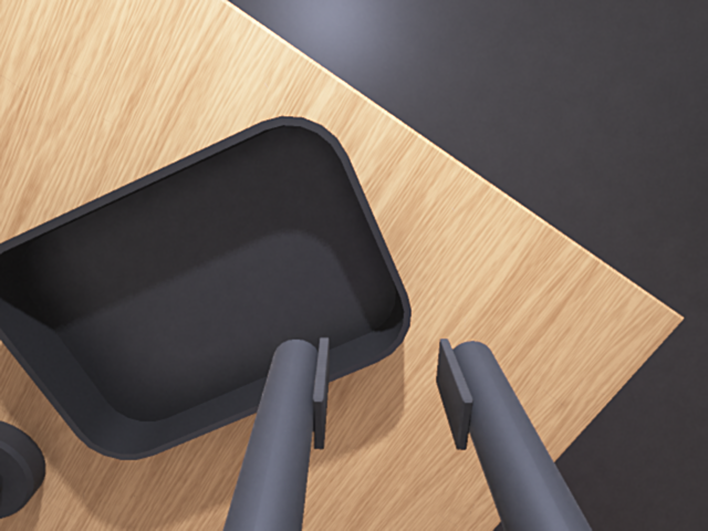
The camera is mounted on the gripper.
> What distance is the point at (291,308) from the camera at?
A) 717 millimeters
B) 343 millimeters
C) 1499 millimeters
B) 343 millimeters
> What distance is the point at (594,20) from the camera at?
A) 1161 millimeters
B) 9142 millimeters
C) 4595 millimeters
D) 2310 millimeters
A) 1161 millimeters
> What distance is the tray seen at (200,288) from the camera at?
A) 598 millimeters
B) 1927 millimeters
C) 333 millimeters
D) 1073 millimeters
C) 333 millimeters
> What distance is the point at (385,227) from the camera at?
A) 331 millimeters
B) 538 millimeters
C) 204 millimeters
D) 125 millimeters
A) 331 millimeters
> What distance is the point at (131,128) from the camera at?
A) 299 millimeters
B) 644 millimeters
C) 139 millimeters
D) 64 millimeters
A) 299 millimeters
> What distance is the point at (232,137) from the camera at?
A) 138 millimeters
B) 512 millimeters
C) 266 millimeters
C) 266 millimeters
